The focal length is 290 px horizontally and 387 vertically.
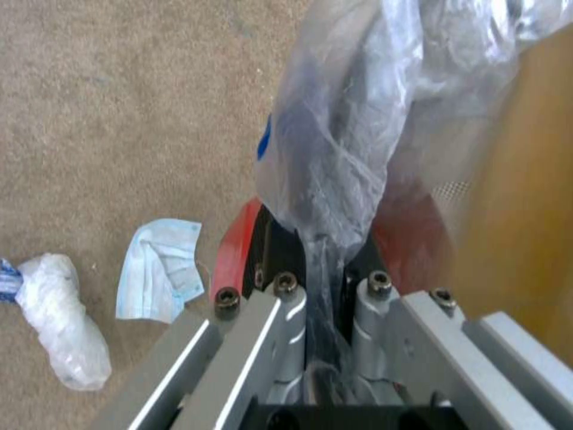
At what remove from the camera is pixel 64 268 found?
13.86 inches

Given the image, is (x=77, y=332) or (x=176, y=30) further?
(x=176, y=30)

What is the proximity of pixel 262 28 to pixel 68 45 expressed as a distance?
306 mm

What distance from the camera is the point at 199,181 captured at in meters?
0.46

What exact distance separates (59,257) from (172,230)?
0.436 ft

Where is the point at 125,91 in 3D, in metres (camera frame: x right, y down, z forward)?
(-0.241, -0.138, 0.437)

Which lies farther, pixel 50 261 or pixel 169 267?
pixel 169 267

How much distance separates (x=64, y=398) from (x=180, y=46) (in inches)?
16.07

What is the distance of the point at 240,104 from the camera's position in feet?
1.64

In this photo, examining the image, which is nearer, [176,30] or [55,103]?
[55,103]

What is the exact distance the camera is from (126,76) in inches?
17.36

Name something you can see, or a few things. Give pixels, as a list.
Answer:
- plastic liner (340, 150)

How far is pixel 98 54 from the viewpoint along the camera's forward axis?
0.43 meters

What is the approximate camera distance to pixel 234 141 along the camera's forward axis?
1.595 ft

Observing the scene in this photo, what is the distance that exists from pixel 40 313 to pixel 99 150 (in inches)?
6.92

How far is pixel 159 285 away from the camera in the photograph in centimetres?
38.8

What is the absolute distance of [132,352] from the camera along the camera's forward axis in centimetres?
39.0

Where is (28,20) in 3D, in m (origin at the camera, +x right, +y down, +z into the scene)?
(-0.359, -0.203, 0.407)
